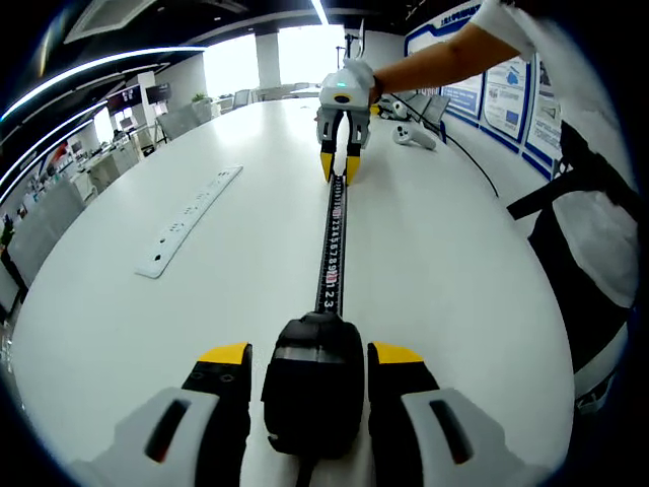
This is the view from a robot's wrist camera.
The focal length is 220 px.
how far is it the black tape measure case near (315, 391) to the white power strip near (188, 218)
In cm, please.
31.4 cm
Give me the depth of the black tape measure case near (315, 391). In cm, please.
6.8 cm
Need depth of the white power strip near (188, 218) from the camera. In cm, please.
28.7 cm
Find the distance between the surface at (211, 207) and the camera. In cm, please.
30.7 cm
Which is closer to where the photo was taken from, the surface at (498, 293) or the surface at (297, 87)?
the surface at (498, 293)
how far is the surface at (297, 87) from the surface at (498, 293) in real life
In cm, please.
580.4 cm
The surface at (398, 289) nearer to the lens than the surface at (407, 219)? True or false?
true
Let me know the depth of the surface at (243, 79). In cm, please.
423.4 cm
